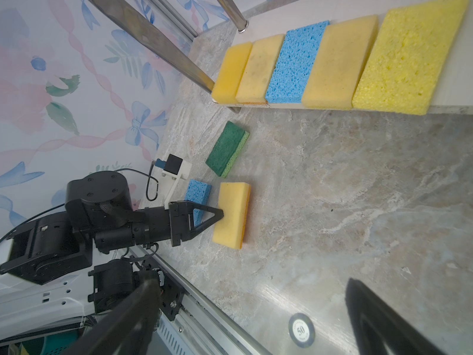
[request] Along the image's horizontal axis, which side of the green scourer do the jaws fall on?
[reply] right
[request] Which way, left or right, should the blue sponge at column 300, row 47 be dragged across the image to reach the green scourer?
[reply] left
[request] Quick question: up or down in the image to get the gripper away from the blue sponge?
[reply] down
